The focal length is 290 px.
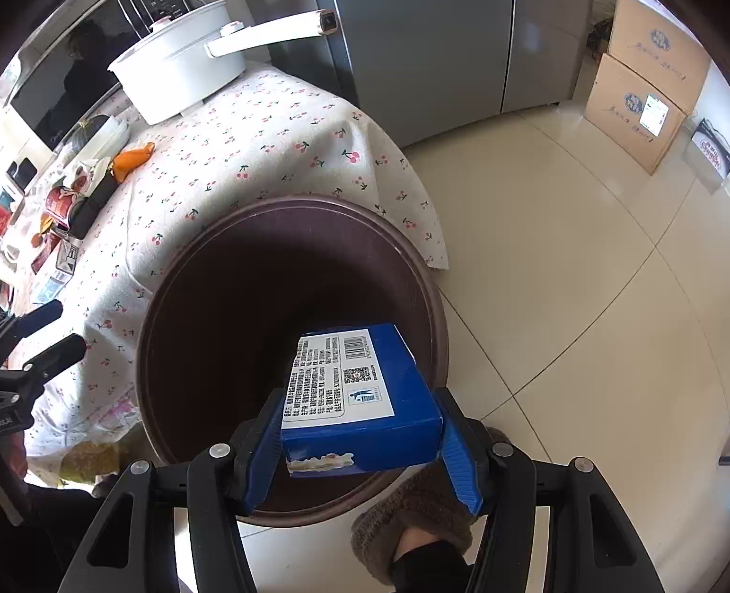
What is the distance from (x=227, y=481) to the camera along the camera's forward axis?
61mm

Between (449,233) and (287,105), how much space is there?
1.209ft

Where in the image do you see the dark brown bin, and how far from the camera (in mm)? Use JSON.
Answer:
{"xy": [189, 271], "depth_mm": 239}

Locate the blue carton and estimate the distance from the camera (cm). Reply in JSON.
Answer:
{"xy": [360, 398], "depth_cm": 10.5}

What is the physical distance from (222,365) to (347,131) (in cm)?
29.2

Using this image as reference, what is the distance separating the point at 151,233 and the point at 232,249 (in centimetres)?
8.4

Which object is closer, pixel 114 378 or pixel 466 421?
pixel 466 421

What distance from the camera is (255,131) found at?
25.3 cm

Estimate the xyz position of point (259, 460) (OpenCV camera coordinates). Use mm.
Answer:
(-31, 47, 71)

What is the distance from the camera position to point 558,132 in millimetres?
625

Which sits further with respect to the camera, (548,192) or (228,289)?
(548,192)

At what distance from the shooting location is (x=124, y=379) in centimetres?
27.0

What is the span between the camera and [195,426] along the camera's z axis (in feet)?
0.731

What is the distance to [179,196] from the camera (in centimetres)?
22.6

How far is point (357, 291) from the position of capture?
31.8 centimetres

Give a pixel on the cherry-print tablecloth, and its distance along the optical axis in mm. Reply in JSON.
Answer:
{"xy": [265, 143], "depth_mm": 233}

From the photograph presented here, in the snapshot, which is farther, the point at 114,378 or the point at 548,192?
the point at 548,192

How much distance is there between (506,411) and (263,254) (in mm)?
412

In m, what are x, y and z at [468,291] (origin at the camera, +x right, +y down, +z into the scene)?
(0.177, -0.010, 0.479)

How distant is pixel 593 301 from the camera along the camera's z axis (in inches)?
17.27
